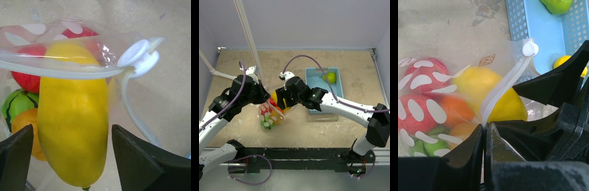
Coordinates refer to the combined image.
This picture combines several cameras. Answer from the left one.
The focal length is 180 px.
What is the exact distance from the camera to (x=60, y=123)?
0.420ft

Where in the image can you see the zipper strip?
(44, 64)

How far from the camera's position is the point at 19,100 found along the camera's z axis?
244 millimetres

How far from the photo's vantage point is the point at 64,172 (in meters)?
0.138

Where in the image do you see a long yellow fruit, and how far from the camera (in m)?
(74, 121), 0.126 m

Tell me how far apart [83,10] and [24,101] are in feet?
0.608

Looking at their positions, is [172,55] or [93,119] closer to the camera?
[93,119]

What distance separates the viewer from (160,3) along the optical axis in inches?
11.53

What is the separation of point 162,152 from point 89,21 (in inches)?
10.71

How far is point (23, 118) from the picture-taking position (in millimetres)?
205

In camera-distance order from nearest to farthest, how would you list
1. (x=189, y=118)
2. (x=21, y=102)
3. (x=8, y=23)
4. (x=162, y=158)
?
(x=162, y=158)
(x=21, y=102)
(x=189, y=118)
(x=8, y=23)

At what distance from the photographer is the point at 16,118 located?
213 mm

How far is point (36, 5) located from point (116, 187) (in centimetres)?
35.2

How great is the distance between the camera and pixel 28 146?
0.121m

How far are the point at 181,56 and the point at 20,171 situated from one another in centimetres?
27.3

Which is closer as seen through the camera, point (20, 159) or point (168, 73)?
point (20, 159)

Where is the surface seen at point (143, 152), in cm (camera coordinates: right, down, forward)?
(2.2, 2.7, 8.8)

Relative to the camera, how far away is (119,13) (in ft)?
0.994

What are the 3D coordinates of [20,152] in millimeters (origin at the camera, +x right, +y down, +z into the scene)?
(-44, 34, 102)
